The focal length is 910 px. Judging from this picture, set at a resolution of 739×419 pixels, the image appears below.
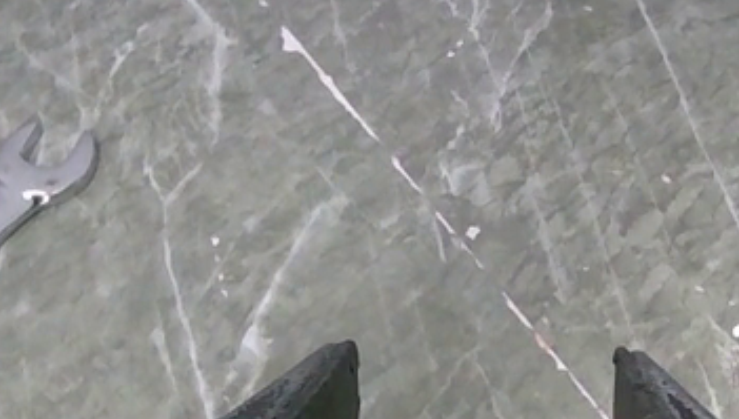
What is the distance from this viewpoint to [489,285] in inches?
17.66

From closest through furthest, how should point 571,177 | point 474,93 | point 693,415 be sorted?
1. point 693,415
2. point 571,177
3. point 474,93

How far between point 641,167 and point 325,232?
17.3 centimetres

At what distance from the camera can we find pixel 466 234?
1.525 feet

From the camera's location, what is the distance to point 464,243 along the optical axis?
0.463m

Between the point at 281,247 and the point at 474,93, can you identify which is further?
the point at 474,93

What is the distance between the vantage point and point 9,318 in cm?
45.3

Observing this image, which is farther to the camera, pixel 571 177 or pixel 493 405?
pixel 571 177

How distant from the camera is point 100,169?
19.65 inches

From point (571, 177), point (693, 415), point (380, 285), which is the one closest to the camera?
point (693, 415)

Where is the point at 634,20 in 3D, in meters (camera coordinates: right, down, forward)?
(0.163, -0.116, 0.545)

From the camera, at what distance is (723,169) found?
1.573 feet

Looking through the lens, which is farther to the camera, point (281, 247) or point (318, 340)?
point (281, 247)

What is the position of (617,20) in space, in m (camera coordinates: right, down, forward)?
(0.152, -0.116, 0.545)

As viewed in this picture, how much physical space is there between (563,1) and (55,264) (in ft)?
1.058

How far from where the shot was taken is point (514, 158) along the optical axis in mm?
490

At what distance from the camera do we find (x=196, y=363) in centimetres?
43.4

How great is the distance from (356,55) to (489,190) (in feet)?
0.389

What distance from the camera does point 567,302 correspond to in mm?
440

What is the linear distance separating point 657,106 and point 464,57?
11.6cm

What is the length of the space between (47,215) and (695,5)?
390mm

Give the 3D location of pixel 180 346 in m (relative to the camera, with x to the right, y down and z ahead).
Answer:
(-0.086, 0.064, 0.440)

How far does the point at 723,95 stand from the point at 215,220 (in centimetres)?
29.2
